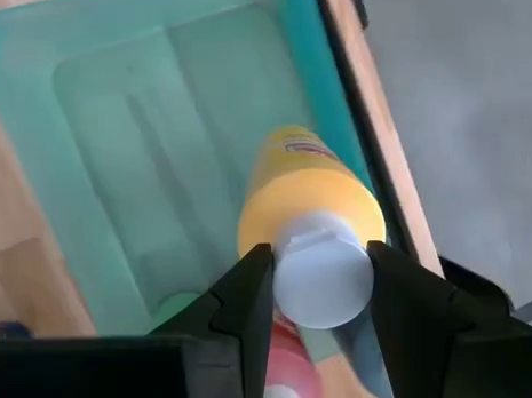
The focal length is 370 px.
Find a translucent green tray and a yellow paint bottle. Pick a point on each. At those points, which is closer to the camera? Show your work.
Translucent green tray: at (142, 78), depth ≈ 26.7 cm
Yellow paint bottle: at (310, 213), depth ≈ 10.8 cm
Compare the depths: 10.8 < 26.7
Closer: yellow paint bottle
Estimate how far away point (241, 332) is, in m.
0.061
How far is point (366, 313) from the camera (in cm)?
17.1
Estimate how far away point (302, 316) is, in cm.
9.5
